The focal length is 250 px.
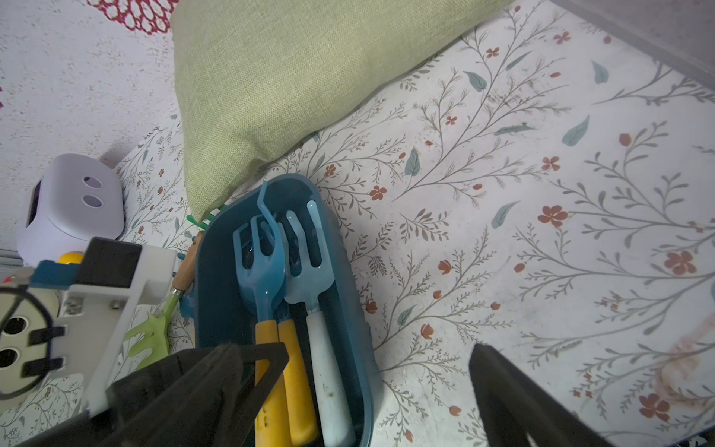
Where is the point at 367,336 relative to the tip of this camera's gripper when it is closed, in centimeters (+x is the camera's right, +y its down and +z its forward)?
(1.2, 5.0, 13.6)

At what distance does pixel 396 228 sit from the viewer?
26.6 cm

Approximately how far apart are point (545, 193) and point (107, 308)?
336 mm

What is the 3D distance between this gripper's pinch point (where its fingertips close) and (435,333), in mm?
153

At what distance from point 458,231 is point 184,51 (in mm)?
379

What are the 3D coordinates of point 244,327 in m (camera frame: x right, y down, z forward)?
(-0.127, 0.115, 0.286)

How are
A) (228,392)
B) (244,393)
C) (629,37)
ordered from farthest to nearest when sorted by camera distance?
(629,37), (244,393), (228,392)

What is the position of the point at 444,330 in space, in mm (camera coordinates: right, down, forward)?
(79, 92, 221)

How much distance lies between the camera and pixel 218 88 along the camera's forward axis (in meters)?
0.260

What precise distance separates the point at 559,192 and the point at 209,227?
353 mm

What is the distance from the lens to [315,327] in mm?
234

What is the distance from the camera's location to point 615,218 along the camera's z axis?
0.658ft

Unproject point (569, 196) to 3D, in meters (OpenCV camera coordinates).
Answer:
(0.187, -0.018, 0.216)

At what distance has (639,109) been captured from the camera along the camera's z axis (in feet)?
0.704

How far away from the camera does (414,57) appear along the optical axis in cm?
26.5

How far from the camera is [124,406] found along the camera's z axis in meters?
0.121

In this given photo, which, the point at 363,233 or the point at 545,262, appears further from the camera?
the point at 363,233

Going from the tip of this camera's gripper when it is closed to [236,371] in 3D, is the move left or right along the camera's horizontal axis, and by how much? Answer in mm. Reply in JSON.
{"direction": "left", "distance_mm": 46}

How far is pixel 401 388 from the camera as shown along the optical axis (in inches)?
8.70

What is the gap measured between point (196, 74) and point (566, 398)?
43.9cm

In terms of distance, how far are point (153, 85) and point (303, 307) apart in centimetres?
57.3

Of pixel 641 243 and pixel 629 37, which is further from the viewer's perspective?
pixel 629 37

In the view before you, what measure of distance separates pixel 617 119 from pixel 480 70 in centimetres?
13.2

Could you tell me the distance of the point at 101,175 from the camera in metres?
0.504

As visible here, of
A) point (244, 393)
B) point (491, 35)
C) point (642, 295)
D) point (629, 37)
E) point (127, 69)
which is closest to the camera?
point (244, 393)

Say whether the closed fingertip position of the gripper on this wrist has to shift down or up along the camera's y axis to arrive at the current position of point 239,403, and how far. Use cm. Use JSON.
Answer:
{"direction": "down", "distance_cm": 5.2}
